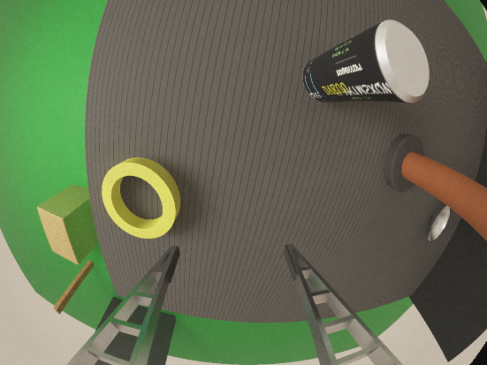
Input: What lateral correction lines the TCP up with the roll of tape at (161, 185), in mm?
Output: Left: 80 mm.
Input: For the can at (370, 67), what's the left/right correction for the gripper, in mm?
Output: Right: 79 mm.
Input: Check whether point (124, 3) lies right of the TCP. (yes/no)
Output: No.
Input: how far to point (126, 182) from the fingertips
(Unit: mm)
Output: 181 mm.
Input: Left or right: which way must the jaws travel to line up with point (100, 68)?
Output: Left.
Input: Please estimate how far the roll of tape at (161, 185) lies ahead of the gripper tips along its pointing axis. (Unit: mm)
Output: 86 mm.
